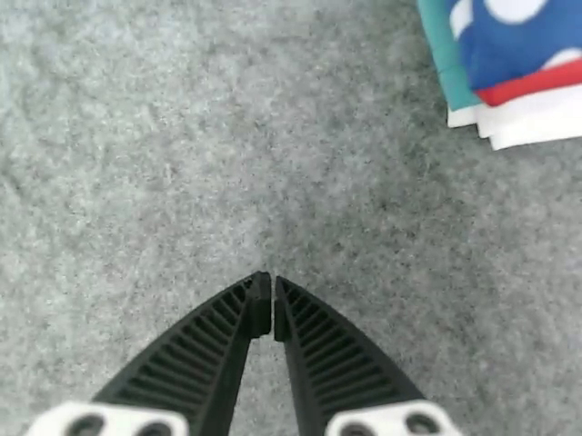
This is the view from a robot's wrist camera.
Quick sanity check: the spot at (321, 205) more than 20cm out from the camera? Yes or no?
no
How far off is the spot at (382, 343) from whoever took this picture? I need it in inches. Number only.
5
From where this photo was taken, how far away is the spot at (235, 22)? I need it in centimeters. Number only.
15
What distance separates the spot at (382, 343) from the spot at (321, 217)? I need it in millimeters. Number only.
46
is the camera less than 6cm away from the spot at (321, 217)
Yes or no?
no
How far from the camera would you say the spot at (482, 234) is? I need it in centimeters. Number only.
13
